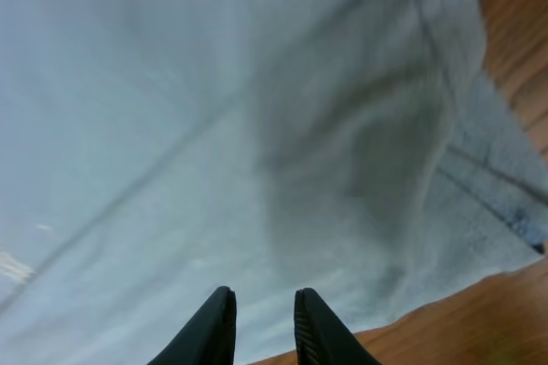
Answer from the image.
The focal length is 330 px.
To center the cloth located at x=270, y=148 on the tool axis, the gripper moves 0 cm to the right and 3 cm up.
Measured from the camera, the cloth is 14 cm away.
